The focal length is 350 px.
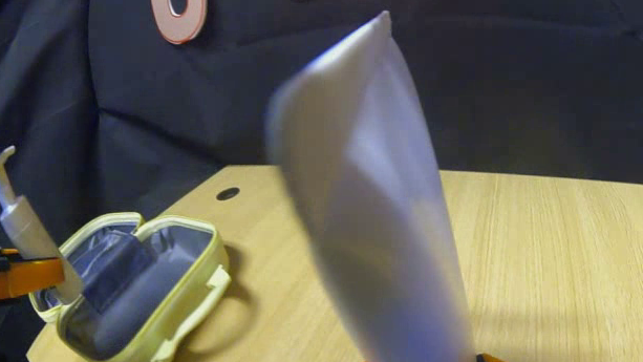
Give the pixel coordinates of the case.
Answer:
[131,305]

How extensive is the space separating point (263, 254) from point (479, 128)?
406 millimetres

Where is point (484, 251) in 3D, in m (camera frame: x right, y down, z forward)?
(0.200, 0.099, 0.375)

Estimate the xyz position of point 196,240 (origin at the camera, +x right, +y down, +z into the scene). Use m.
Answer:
(-0.196, 0.094, 0.482)

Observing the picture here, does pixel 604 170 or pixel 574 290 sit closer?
pixel 574 290

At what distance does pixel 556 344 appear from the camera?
0.221m

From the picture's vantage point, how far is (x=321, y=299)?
1.240ft

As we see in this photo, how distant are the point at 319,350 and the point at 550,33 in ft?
1.747

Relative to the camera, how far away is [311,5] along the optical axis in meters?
0.476

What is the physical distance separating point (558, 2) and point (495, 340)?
1.571ft

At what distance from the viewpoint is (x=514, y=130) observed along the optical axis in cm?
46.6

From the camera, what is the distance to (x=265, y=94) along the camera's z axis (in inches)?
25.26

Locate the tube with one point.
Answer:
(371, 227)

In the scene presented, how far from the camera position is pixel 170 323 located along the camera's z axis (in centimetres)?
34.0

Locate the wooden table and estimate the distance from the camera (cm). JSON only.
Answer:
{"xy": [592, 301], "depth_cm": 24.6}

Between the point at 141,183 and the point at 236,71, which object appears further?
the point at 141,183

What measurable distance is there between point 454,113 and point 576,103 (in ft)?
0.645

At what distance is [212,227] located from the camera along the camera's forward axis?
457 mm

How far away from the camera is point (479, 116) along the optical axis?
0.482m

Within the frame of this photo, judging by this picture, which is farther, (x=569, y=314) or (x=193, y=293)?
(x=193, y=293)
